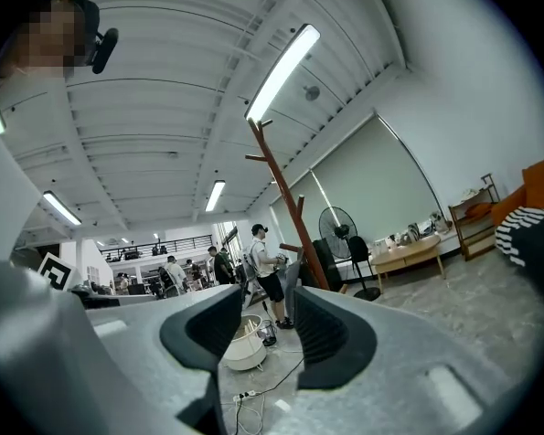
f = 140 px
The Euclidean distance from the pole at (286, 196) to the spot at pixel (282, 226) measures 346 cm.
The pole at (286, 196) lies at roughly 49 cm from the camera.
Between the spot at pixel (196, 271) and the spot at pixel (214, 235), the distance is 154 cm.
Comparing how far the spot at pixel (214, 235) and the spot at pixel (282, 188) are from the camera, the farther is the spot at pixel (214, 235).
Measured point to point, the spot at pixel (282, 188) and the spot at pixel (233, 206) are 393 cm apart.
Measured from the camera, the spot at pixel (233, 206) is 422 cm away.
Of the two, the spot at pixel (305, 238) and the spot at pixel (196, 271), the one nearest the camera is the spot at pixel (305, 238).
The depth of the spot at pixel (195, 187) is 270 cm.
